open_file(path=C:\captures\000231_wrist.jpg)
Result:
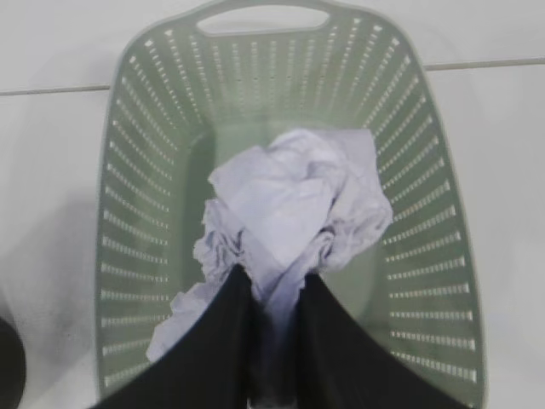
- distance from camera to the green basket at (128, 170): 21 cm
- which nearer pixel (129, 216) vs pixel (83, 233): pixel (129, 216)
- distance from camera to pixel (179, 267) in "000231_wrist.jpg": 24 cm
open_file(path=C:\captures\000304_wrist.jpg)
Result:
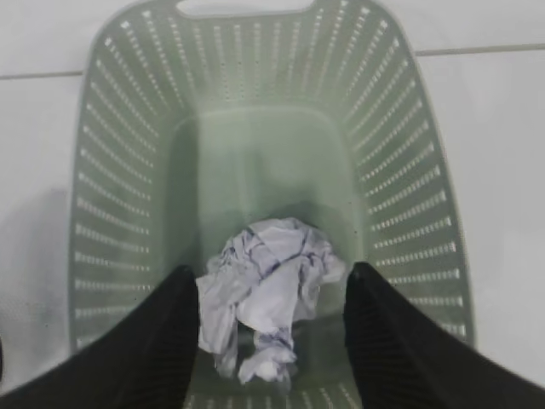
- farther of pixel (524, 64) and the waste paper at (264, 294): pixel (524, 64)
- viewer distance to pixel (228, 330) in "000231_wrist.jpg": 8 cm
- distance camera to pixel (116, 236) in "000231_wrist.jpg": 19 cm
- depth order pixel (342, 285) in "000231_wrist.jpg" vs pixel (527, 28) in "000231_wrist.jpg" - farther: pixel (527, 28) in "000231_wrist.jpg"
